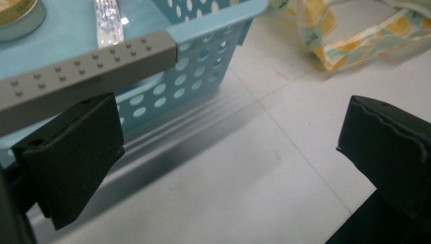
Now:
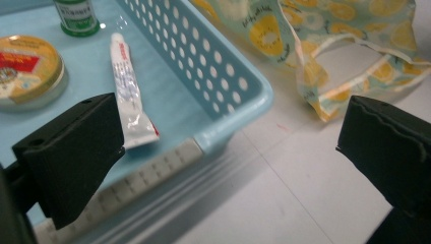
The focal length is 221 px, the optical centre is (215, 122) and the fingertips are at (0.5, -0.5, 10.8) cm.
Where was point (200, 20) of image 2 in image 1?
out of view
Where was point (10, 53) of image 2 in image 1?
out of view
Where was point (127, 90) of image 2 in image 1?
[108, 23]
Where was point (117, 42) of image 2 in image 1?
out of view
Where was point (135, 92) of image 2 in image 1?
[117, 25]
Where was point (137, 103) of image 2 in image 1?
[118, 36]
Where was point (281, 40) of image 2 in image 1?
out of view
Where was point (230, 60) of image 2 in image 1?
out of view
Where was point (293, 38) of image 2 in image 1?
out of view
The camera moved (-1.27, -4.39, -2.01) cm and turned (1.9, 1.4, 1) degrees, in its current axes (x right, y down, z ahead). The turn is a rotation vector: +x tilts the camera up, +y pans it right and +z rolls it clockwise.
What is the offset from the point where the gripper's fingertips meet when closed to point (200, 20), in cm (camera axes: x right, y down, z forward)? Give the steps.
Same point in image 1: out of view, so can't triangulate
Depth ≈ 16.5 cm
Right of the camera = (x - centre x) * depth / focal length = (200 - 215) * 16.5 / 221 = -1.1 cm
Down from the camera = (y - centre y) * depth / focal length = (20 - 122) * 16.5 / 221 = -7.6 cm
Offset = (right, down, depth) - fingertips = (-1.1, -7.6, 16.5) - (0.5, -0.5, 10.8) = (-1.6, -7.1, 5.7) cm
Would closing now pinch that exact spot? no
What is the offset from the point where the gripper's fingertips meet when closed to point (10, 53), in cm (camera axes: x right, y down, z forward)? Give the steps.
Same point in image 1: out of view, so can't triangulate
Depth ≈ 18.9 cm
Right of the camera ≈ -17.7 cm
Down from the camera ≈ -5.9 cm
Offset = (right, down, depth) - fingertips = (-17.7, -5.9, 18.9) - (0.5, -0.5, 10.8) = (-18.2, -5.4, 8.1) cm
Would closing now pinch that exact spot? no
